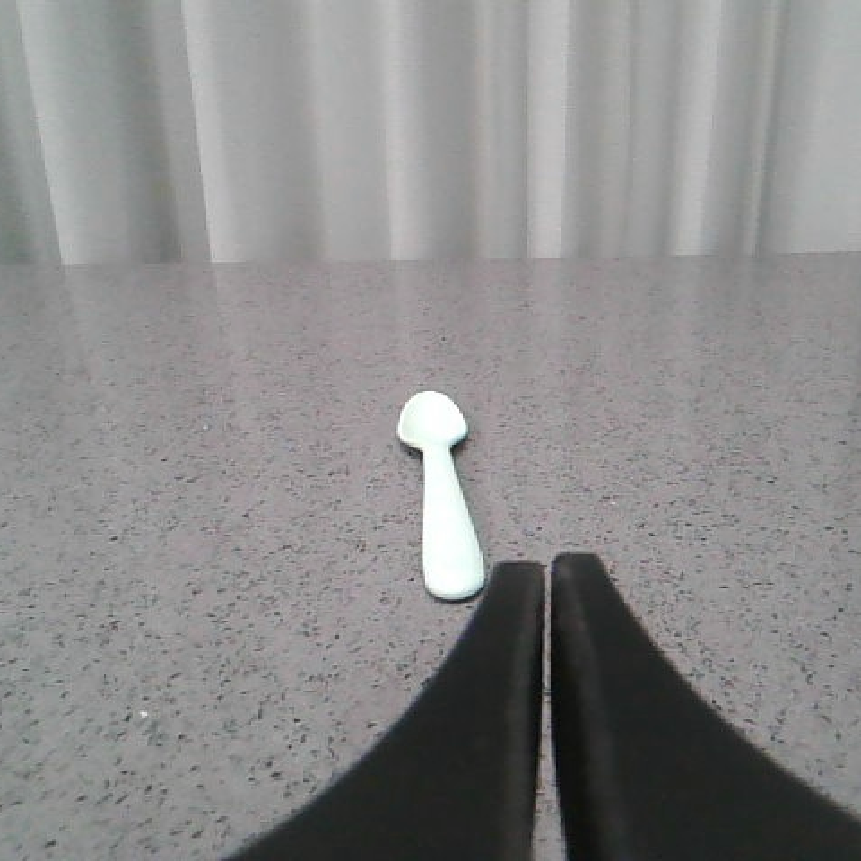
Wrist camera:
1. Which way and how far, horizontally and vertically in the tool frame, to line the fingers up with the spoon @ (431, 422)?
left: 4.7 centimetres / down: 9.8 centimetres
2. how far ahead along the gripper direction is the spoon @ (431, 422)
28.9 centimetres
